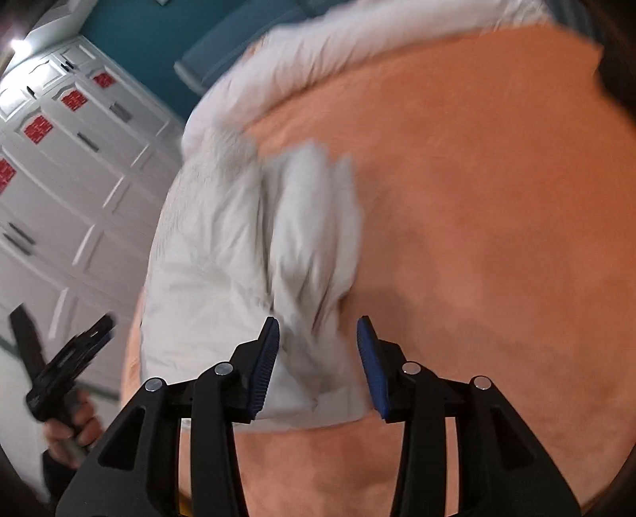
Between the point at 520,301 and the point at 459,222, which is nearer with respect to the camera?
the point at 520,301

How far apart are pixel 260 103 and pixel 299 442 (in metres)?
0.94

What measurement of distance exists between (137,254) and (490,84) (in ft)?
5.63

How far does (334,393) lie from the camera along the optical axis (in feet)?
0.51

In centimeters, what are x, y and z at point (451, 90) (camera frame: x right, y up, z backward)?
(21.3, 26.2, -27.1)

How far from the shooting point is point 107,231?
3.496 ft

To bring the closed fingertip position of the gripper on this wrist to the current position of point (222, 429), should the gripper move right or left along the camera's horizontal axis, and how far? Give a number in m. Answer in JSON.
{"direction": "left", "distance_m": 0.025}

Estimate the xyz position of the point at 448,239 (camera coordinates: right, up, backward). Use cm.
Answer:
(11.2, 1.6, -18.3)

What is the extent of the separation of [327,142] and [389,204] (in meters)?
0.20

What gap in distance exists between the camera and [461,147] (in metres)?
0.22

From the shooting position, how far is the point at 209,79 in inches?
50.44

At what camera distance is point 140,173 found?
1350mm

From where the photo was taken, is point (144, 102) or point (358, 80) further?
point (144, 102)

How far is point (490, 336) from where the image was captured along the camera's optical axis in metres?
0.13

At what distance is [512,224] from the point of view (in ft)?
0.50

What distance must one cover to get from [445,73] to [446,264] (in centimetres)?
38.8

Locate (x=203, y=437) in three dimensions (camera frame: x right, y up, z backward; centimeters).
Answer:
(-2.8, -4.5, -4.4)

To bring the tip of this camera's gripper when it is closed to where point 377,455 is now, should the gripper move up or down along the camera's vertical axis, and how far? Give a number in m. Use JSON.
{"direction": "down", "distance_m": 0.102}

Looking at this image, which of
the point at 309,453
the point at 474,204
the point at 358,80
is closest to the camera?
the point at 309,453

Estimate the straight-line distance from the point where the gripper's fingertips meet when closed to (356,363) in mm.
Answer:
68

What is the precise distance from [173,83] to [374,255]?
2154 mm

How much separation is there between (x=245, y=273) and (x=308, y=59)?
763mm

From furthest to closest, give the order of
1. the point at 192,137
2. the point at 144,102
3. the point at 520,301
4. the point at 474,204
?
the point at 144,102 > the point at 192,137 > the point at 474,204 > the point at 520,301

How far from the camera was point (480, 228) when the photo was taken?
0.17 metres

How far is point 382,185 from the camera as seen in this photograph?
25.6 cm

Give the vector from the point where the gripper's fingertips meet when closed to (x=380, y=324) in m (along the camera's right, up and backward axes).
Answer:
(0.050, -0.015, -0.054)

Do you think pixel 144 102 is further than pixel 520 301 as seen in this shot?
Yes
